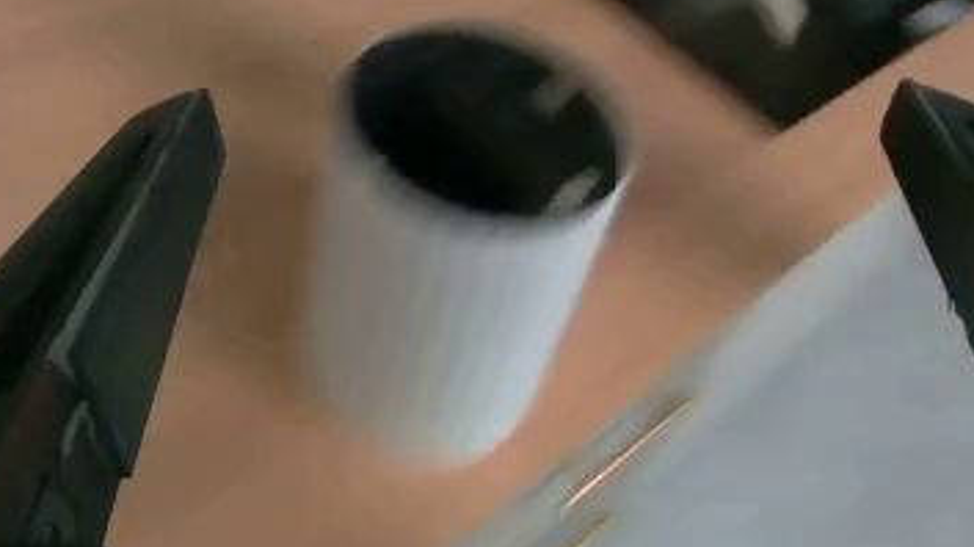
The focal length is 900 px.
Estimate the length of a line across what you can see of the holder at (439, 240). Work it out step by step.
Real span ~ 21.8 cm
Opposite edges: (358, 427), (525, 42)
Span in the image = sqrt((525 - 358)**2 + (427 - 42)**2) = 420 px
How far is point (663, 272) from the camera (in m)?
0.629
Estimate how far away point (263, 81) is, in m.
0.671
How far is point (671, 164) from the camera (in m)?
0.712
